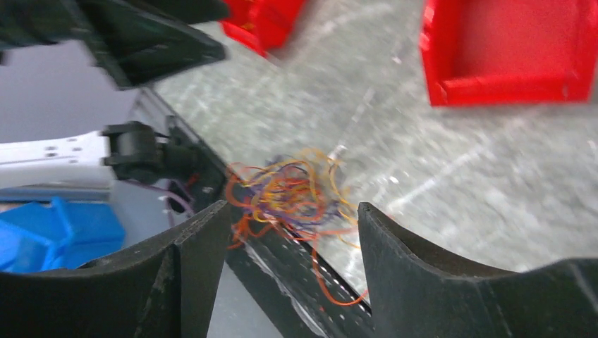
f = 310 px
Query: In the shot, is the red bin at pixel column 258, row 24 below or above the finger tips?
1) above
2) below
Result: 1
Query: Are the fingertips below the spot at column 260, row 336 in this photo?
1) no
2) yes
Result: 1
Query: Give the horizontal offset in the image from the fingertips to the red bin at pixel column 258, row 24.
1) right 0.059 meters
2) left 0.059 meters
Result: 2
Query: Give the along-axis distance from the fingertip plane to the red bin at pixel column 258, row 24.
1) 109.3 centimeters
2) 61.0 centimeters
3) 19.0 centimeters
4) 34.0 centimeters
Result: 4
